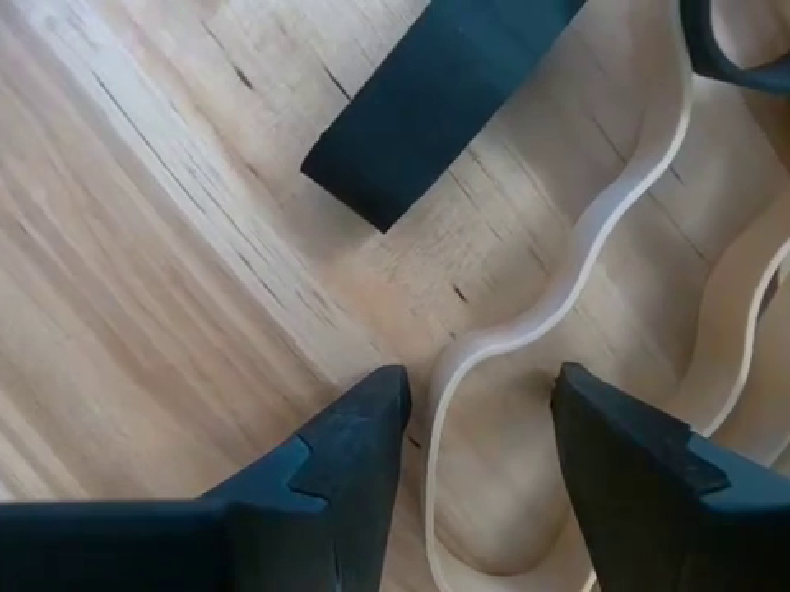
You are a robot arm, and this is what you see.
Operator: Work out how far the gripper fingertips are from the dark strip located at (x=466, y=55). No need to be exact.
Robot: 0.06 m
